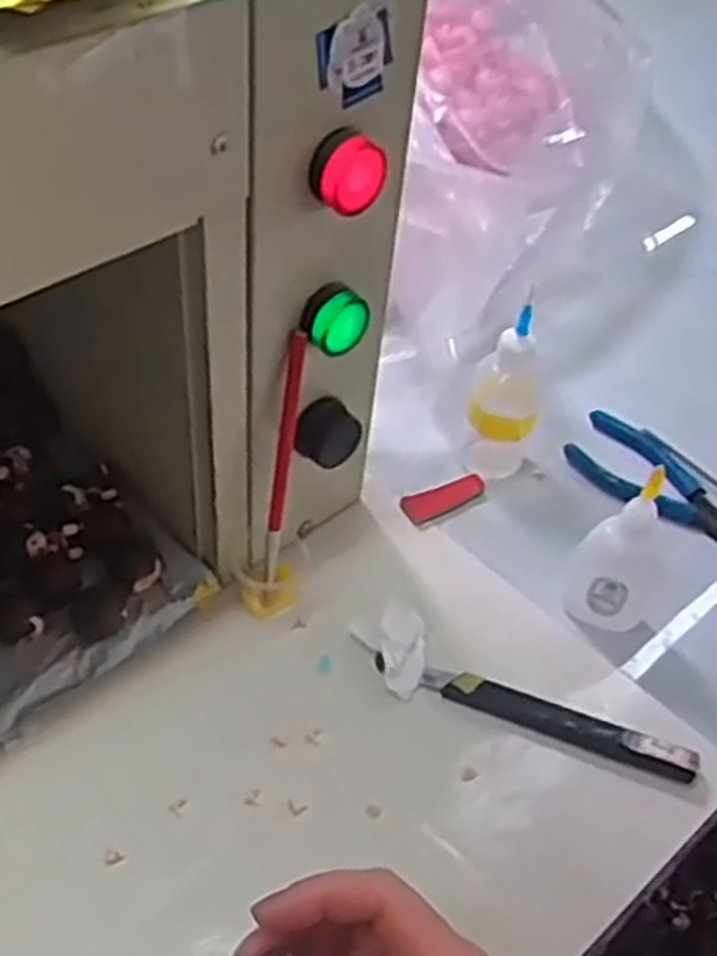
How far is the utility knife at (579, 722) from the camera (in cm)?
48.0
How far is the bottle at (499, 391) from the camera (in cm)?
55.3
